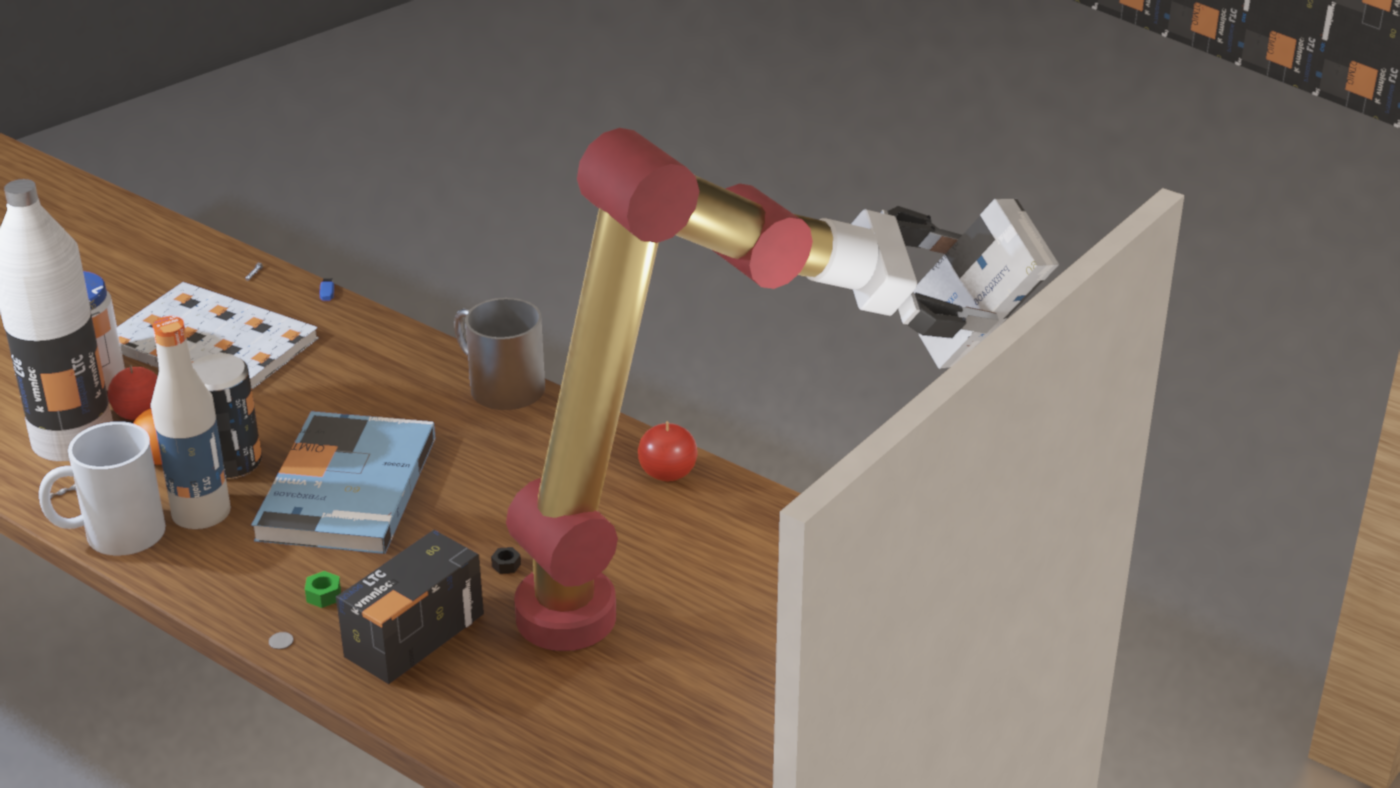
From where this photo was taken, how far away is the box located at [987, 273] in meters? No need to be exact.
about 2.1 m
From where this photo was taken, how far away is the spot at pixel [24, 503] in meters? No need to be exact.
about 2.2 m
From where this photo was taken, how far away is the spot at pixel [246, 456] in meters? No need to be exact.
about 2.2 m
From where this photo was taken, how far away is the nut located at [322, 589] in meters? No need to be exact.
about 2.1 m
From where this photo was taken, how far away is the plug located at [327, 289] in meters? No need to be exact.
about 2.5 m
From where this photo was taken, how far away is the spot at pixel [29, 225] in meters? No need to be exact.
about 2.1 m
